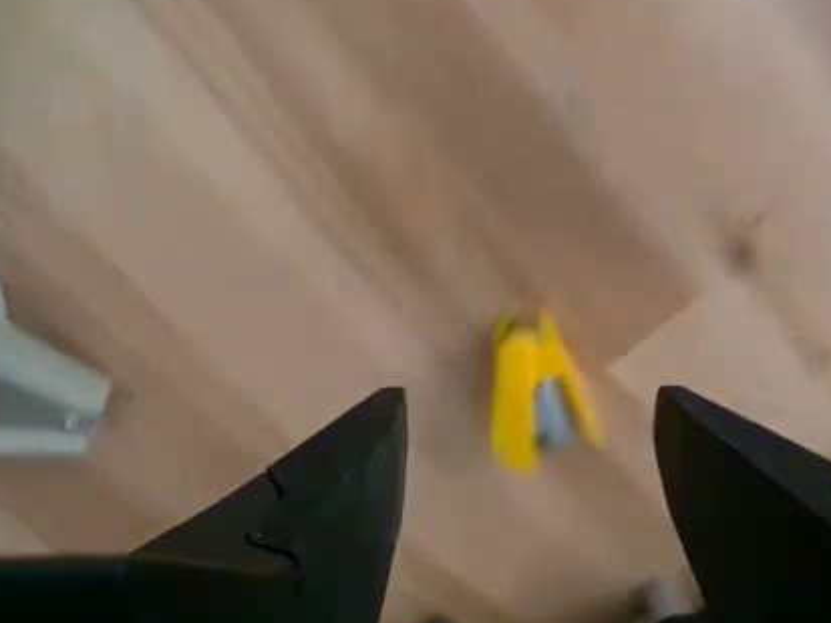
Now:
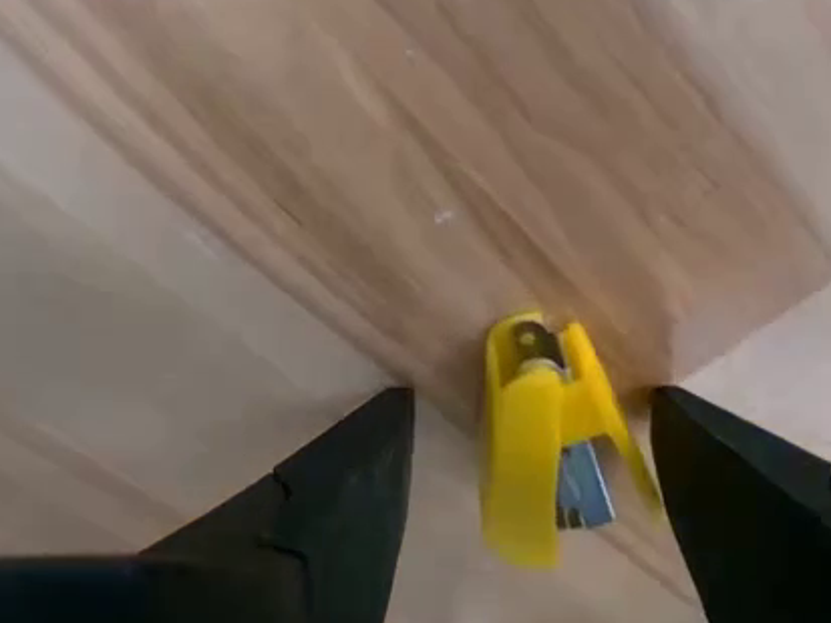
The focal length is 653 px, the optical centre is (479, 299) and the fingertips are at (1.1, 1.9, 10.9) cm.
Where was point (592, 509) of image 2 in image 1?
[556, 431]
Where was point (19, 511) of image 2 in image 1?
[201, 433]
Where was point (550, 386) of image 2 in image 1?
[528, 344]
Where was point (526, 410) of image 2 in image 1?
[514, 362]
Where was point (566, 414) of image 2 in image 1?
[538, 366]
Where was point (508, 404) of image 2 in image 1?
[502, 358]
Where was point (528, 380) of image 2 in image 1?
[519, 344]
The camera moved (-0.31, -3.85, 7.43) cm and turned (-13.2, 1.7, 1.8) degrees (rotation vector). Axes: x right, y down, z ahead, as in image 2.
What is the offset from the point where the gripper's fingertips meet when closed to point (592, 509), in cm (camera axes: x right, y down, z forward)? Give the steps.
Same point in image 1: (556, 431)
Lens distortion: small
Corrected for the turn = (556, 431) rotated by (13.2, -1.7, -1.8) degrees = (537, 277)
Disparity in y = 277 − 509 = -232 px
Pixels from centre = 277 − 299 = -22 px
Depth = (focal length × move down − pixels from centre × move ahead) / disparity = (653 × (-3.85) − (-22) × 7.43) / (-232) = (-2514.05 − (-163.46)) / (-232) = -2350.59 / (-232) = 10.1 cm
Right of the camera = (x − centre x) × depth / focal length = (592 − 479) × 10.1 / 653 = 1.7 cm
Down from the camera = (y − centre y) × depth / focal length = (509 − 299) × 10.1 / 653 = 3.2 cm
Offset = (right, down, depth) − fingertips = (1.7, 3.2, 10.1) − (1.1, 1.9, 10.9) = (0.6, 1.3, -0.8) cm
If I closed now, would that point be between the fingertips? maybe
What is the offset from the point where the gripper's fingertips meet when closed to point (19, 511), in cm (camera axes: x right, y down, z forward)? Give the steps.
Same point in image 1: (201, 433)
Lens distortion: small
Corrected for the turn = (201, 433) rotated by (13.2, -1.7, -1.8) degrees = (186, 290)
Disparity in y = 290 − 511 = -221 px
Pixels from centre = 290 − 299 = -9 px
Depth = (focal length × move down − pixels from centre × move ahead) / disparity = (653 × (-3.85) − (-9) × 7.43) / (-221) = (-2514.05 − (-66.87)) / (-221) = -2447.18 / (-221) = 11.1 cm
Right of the camera ≈ -8.0 cm
Down from the camera ≈ 3.6 cm
Offset = (right, down, depth) − fingertips = (-8.0, 3.6, 11.1) − (1.1, 1.9, 10.9) = (-9.1, 1.7, 0.2) cm
If I closed now, would that point be between the fingertips? no
